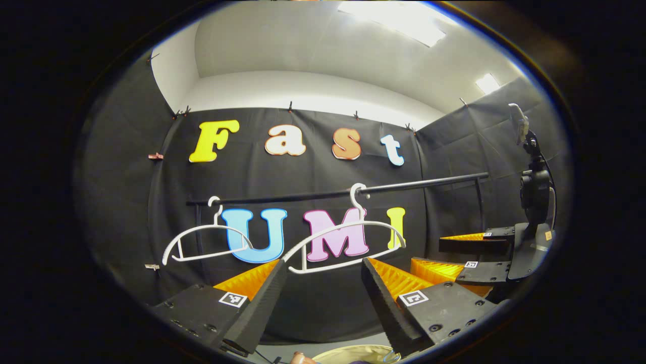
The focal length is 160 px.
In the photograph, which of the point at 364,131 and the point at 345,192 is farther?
the point at 364,131

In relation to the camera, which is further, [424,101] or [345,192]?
[424,101]

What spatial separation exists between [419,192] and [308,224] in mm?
791

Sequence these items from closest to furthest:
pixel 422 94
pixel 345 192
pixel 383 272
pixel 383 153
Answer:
1. pixel 383 272
2. pixel 345 192
3. pixel 383 153
4. pixel 422 94

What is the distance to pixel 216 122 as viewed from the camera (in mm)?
815

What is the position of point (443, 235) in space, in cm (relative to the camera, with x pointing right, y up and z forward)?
(77.9, -38.7, 77.4)

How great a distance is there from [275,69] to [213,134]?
1828mm

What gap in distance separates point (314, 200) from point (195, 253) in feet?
2.300

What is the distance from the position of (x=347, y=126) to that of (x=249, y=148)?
665 mm

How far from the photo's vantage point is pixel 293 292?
1.984ft

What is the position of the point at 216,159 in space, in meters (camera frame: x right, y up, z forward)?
(-0.573, 0.143, 0.727)

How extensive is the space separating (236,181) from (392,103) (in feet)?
6.834

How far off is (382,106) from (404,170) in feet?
3.969

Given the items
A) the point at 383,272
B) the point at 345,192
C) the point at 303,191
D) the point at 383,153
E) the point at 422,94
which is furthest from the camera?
the point at 422,94

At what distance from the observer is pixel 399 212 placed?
878 millimetres

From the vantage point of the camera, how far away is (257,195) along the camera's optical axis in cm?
71.9

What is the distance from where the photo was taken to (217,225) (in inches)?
13.29

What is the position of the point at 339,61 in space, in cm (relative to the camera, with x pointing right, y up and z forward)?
(23.3, 185.3, 157.5)

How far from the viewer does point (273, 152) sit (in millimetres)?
822

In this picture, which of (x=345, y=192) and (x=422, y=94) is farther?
(x=422, y=94)

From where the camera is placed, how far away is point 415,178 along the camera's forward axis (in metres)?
1.002

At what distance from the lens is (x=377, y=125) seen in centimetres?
112.3

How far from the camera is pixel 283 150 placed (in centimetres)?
84.3
